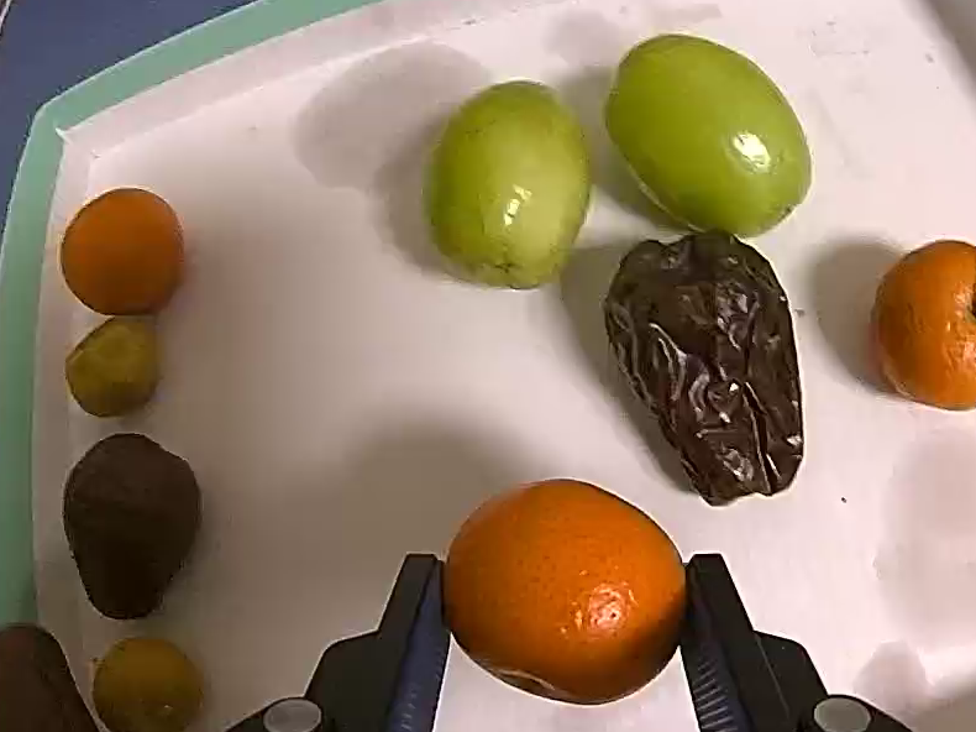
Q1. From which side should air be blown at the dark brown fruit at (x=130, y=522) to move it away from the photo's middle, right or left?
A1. Right.

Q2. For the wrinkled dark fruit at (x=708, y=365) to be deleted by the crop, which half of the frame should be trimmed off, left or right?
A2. Right.

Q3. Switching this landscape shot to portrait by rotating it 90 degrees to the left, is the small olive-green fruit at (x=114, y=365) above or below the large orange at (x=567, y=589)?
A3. Below.

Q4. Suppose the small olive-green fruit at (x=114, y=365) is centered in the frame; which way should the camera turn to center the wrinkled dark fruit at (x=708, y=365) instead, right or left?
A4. Right.

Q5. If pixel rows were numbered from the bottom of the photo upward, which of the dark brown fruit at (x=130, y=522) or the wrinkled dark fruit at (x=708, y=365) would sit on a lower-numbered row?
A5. The dark brown fruit.

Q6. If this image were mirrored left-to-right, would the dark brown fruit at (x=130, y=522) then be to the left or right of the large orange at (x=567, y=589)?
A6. Right.

